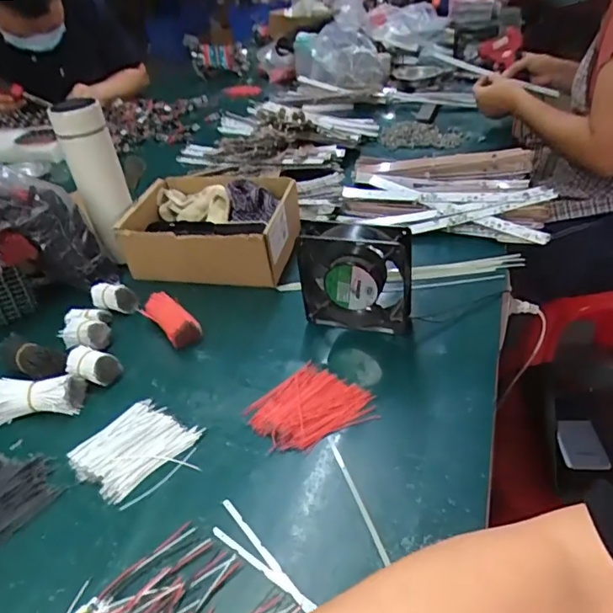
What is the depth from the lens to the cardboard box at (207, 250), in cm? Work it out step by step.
Opposite edges: (114, 228), (299, 232)
Real span across the view ≈ 26.5 cm
Apparent span = √((299 - 114)² + (232 - 228)²) = 185 px
Focal length ≈ 520 px
Depth = focal length × real span / apparent span = 520 × 26.5 / 185 = 74.5 cm
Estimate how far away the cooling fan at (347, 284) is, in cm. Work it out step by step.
Opposite edges: (299, 279), (412, 279)
Real span across the view ≈ 12.6 cm
Apparent span = 412 - 299 = 113 px
Depth = focal length × real span / apparent span = 520 × 12.6 / 113 = 58.0 cm
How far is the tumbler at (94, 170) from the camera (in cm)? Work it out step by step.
Opposite edges: (67, 99), (122, 264)
Real span across the view ≈ 24.1 cm
Apparent span = √((122 - 67)² + (264 - 99)²) = 174 px
Depth = focal length × real span / apparent span = 520 × 24.1 / 174 = 72.0 cm
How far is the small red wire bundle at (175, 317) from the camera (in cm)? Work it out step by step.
Opposite edges: (151, 294), (197, 342)
Real span across the view ≈ 8.2 cm
Apparent span = √((197 - 151)² + (342 - 294)²) = 66 px
Depth = focal length × real span / apparent span = 520 × 8.2 / 66 = 64.6 cm
